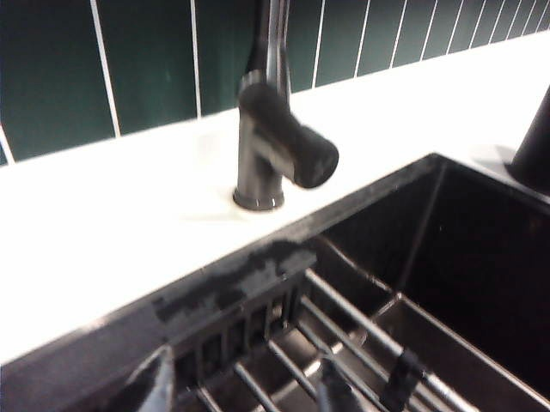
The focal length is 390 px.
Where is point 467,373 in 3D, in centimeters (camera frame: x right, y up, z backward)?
(21.8, -19.6, -46.0)

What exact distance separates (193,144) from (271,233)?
115 mm

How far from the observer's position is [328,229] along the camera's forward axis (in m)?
0.340

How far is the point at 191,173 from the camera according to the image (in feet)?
1.240

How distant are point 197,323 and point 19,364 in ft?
0.318

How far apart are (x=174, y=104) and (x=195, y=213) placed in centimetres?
9.8

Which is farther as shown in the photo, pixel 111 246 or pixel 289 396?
pixel 289 396

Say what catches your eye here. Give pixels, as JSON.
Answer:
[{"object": "faucet", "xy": [271, 146]}]

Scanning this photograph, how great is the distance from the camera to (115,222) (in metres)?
0.326

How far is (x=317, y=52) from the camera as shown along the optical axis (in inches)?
17.25

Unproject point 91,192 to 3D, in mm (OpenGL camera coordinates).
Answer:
(-156, 12, -321)

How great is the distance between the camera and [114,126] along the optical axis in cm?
31.9

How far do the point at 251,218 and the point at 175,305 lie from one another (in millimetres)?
116

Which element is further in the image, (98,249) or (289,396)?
(289,396)

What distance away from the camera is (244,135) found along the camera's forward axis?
0.317 metres

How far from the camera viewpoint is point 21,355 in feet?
0.720

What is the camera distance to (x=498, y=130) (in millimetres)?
553

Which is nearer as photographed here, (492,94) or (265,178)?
(265,178)
